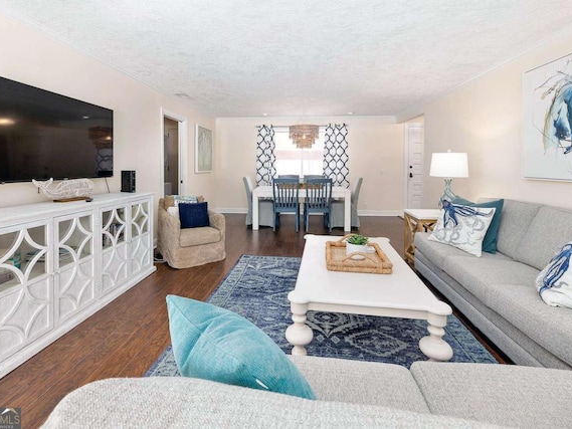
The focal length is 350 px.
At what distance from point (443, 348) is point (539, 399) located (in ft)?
2.72

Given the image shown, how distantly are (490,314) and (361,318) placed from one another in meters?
0.85

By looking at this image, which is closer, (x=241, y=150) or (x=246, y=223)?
(x=246, y=223)

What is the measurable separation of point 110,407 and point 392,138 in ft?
26.3

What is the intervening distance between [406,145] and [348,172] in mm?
1391

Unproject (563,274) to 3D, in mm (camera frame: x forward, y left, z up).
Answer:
(1867, -1457, -317)

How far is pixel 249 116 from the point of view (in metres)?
7.68

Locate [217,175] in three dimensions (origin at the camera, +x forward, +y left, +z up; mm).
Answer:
(8263, 1626, 932)

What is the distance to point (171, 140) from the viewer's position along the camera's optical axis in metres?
7.81

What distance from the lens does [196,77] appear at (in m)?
4.36

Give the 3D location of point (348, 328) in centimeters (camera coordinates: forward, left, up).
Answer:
(251, -45, -81)

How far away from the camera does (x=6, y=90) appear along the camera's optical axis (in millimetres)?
2278

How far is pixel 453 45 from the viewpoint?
10.7 feet

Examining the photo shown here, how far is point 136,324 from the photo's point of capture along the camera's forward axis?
2539 mm

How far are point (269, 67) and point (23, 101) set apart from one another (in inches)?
95.1

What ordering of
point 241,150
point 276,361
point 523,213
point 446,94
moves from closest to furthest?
point 276,361 → point 523,213 → point 446,94 → point 241,150

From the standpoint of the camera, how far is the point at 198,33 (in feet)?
9.54

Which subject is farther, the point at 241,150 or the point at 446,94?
the point at 241,150

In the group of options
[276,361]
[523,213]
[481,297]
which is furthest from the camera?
[523,213]

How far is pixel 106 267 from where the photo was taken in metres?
2.89

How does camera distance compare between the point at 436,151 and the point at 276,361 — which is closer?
the point at 276,361

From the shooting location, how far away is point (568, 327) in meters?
1.62

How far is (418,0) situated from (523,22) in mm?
1026
